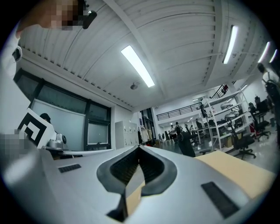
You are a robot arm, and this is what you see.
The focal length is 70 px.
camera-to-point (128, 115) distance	3.18 metres
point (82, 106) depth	1.76 metres
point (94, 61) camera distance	1.08 metres
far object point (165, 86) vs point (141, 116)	Point (141, 116)
